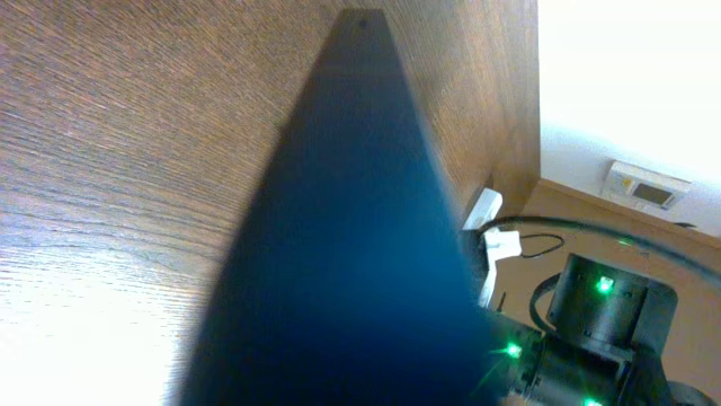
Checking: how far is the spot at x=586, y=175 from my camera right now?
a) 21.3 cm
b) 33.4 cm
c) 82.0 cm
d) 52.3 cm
c
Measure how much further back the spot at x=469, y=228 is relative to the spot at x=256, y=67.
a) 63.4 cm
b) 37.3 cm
b
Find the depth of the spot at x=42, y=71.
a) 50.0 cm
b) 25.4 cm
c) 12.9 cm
c
